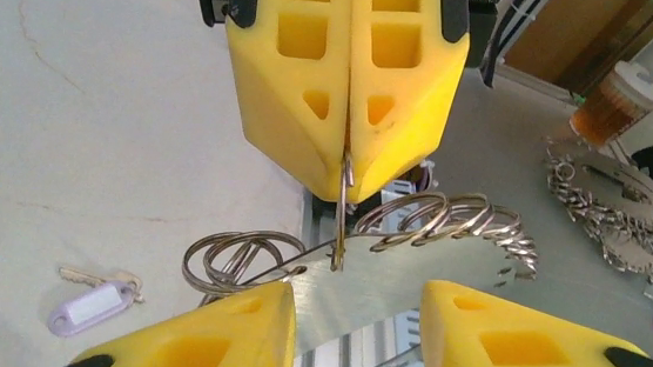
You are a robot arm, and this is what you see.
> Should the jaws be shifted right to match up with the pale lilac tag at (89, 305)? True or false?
False
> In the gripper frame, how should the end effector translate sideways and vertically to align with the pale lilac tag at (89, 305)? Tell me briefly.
The gripper should go 17.4cm left and 16.0cm down.
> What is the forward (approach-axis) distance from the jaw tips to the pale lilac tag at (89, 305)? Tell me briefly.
It's 15.1cm.
